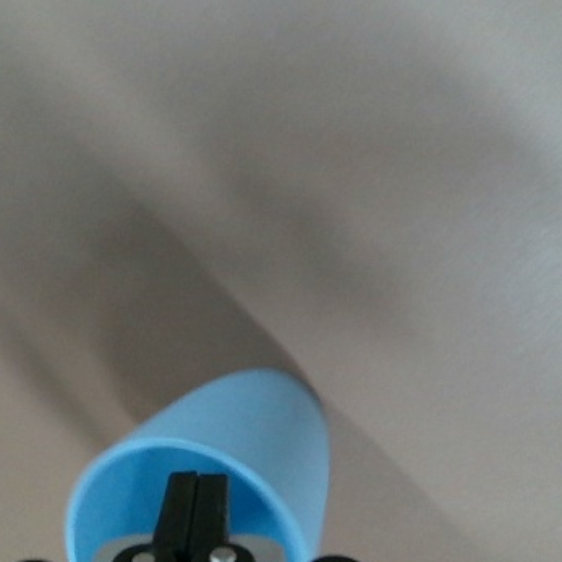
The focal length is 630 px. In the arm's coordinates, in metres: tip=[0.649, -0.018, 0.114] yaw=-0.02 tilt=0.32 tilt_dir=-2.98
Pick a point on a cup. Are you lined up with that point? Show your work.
Cup: at (253, 425)
Spot straight below the gripper: (263, 416)
Error right in the picture ≈ 0.002 m
Error up in the picture ≈ 0.004 m
Picture right, in the arm's axes = (cos(yaw), sin(yaw)) = (cos(-0.02), sin(-0.02)) = (1.000, -0.020)
Picture up, in the arm's axes = (-sin(yaw), cos(yaw)) = (0.020, 1.000)
Move = error right × picture right + error up × picture up = 0.002 × (1.000, -0.020) + 0.004 × (0.020, 1.000) = (0.002, 0.004) m
Target = tip + move = (0.649, -0.018) + (0.002, 0.004) = (0.651, -0.014) m
Distance to move = √(0.002² + 0.004²) = 0.004 m
Lined up (within 0.02 m)? 0.004 < 0.02, so yes
